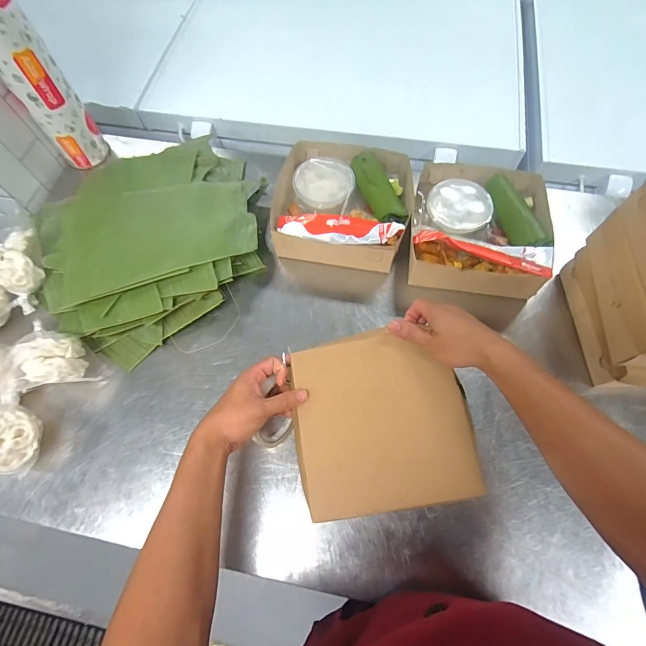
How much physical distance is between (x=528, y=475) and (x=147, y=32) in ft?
4.168

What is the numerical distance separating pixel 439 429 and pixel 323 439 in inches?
5.37

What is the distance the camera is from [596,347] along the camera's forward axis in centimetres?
52.0

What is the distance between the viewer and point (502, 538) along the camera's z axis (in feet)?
1.469

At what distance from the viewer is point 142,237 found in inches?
22.95

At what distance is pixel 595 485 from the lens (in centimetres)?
32.1

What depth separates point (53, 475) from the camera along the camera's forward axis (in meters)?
0.501

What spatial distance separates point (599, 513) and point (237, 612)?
1261 millimetres

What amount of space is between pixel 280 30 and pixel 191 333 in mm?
1000

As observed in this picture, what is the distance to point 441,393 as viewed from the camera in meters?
0.431

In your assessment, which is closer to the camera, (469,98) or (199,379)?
(199,379)

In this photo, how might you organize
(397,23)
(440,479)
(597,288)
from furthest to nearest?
(397,23) > (597,288) > (440,479)

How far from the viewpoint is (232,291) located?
60.9cm

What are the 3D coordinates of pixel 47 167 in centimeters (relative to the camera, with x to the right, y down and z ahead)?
(-53.9, -30.2, 72.2)

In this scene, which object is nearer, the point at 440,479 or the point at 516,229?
the point at 440,479

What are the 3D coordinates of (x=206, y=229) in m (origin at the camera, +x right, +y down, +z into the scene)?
(-0.187, -0.149, 0.584)

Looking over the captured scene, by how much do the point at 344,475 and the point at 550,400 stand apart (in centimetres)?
23.0

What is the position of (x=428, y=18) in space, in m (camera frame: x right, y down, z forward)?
(0.299, -0.864, 1.047)

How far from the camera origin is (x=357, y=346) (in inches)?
18.57

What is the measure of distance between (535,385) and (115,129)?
102.3 cm

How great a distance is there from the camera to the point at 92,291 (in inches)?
21.92

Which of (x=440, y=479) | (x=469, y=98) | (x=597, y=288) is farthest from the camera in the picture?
(x=469, y=98)

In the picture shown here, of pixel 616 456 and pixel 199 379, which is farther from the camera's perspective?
pixel 199 379
